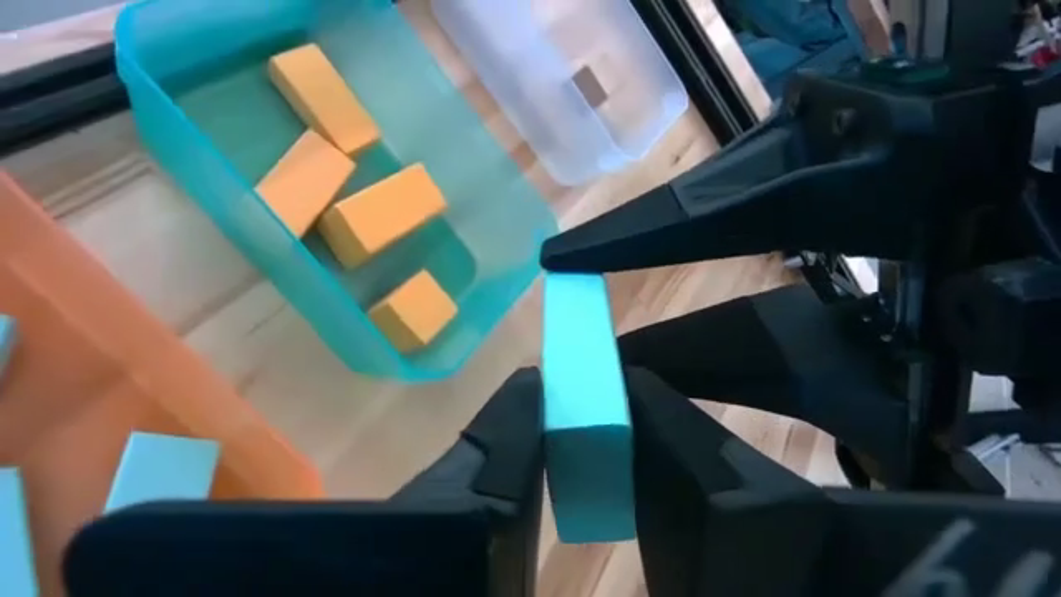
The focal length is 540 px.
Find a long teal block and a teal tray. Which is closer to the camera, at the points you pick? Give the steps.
Long teal block: pixel (587, 408), depth ~ 8.7 cm
Teal tray: pixel (219, 125), depth ~ 26.4 cm
Comparison: 8.7 < 26.4
Answer: long teal block
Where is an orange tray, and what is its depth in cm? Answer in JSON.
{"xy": [105, 378], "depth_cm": 21.4}
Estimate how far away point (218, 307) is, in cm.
24.6
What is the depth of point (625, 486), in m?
0.09
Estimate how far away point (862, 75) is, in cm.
13.0
